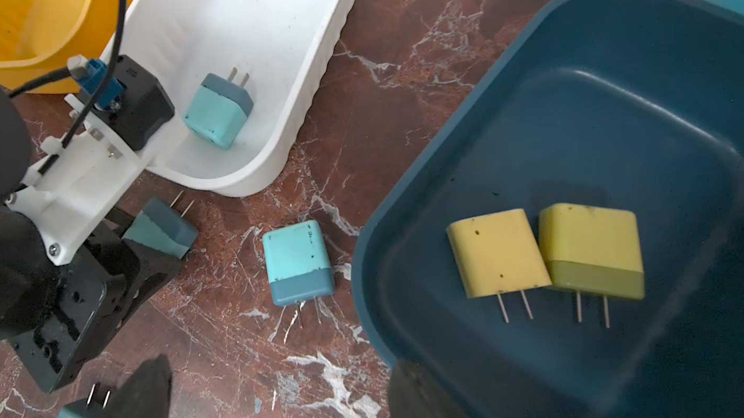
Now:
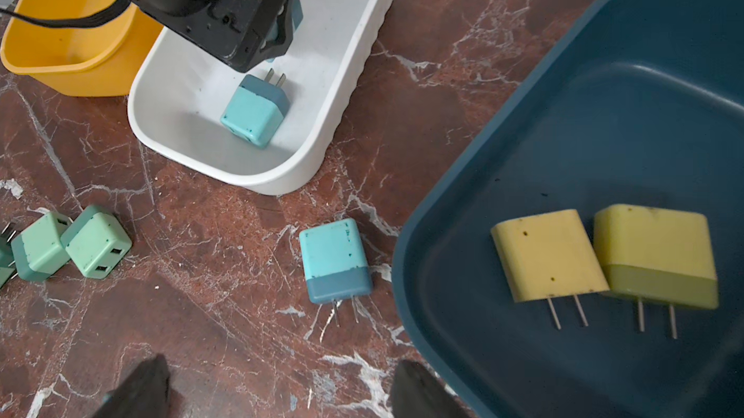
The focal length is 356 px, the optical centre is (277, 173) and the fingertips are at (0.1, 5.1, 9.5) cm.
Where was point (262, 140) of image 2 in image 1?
[225, 140]
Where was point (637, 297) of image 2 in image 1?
[576, 291]
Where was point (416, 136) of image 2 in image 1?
[377, 137]
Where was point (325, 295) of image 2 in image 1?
[289, 297]
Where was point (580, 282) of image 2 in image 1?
[525, 277]
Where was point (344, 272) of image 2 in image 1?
[307, 274]
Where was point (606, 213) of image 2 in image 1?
[549, 211]
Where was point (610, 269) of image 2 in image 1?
[552, 265]
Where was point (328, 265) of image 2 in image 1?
[291, 267]
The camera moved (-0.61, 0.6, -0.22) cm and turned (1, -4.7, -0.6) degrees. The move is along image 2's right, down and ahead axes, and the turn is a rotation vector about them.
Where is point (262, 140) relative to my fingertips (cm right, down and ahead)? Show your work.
Match in image 1: (225, 140)
Lens distortion: small
With the camera's turn undone = (225, 140) rotated by (-1, 4.7, 0.6) degrees = (255, 146)
Parallax in x = 255 − 262 = -7 px, too small to triangulate
Estimated depth ≈ 28.9 cm
Right of the camera ≈ -1.2 cm
Down from the camera ≈ -2.5 cm
Offset = (right, down, depth) − fingertips = (-1.2, -2.5, 28.9) − (0.1, 5.1, 9.5) = (-1.3, -7.6, 19.4) cm
Is that point where the fingertips would close? no
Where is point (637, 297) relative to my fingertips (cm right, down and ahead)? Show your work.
Match in image 1: (576, 291)
Lens distortion: small
With the camera's turn undone = (576, 291) rotated by (-1, 4.7, 0.6) degrees = (630, 311)
Parallax in y = 311 − 297 = 14 px
Pixels from centre = 311 − 173 = 138 px
Depth = (focal length × move down − pixels from centre × move ahead) / parallax = (356 × 0.6 − 138 × (-0.22)) / 14 = (213.6 − (-30.36)) / 14 = 243.96 / 14 = 17.4 cm
Right of the camera ≈ 17.7 cm
Down from the camera ≈ 5.7 cm
Offset = (right, down, depth) − fingertips = (17.7, 5.7, 17.4) − (0.1, 5.1, 9.5) = (17.6, 0.6, 7.9) cm
Is that point where the fingertips would close? no
